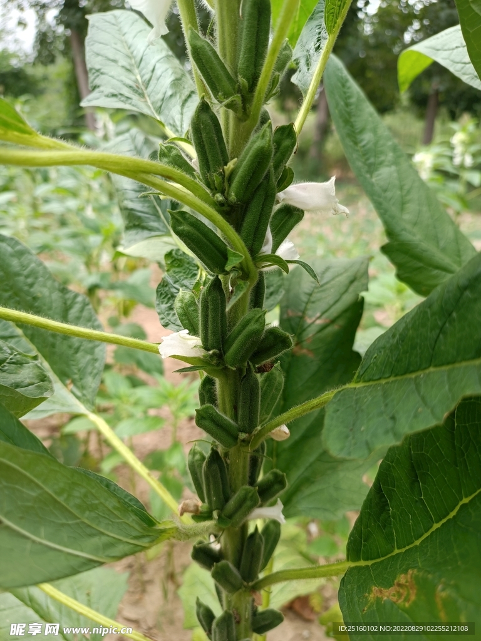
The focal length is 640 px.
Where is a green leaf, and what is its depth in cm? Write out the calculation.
Location: (314, 377)
Endpoints: (314, 515), (325, 261)
Apparent span = √((325 - 314)² + (515 - 261)²) = 254 px
Real span ≈ 10.1 cm
Depth = focal length × real span / apparent span = 640 × 10.1 / 254 = 25.4 cm
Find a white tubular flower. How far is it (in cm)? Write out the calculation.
Location: (314, 197)
Endpoints: (277, 193), (348, 210)
Apparent span = √((348 - 277)² + (210 - 193)²) = 73 px
Real span ≈ 2.2 cm
Depth = focal length × real span / apparent span = 640 × 2.2 / 73 = 19.3 cm
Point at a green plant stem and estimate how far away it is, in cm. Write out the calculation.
Location: (135, 462)
Endpoints: (89, 411), (189, 522)
Apparent span = √((189 - 89)² + (522 - 411)²) = 149 px
Real span ≈ 5.8 cm
Depth = focal length × real span / apparent span = 640 × 5.8 / 149 = 24.9 cm
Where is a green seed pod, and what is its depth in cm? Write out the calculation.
Location: (208, 143)
Endpoints: (201, 98), (215, 188)
Apparent span = √((215 - 201)² + (188 - 98)²) = 91 px
Real span ≈ 2.6 cm
Depth = focal length × real span / apparent span = 640 × 2.6 / 91 = 18.3 cm
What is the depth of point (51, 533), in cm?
15.2
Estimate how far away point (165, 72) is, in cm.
25.4
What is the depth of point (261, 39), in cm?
17.5
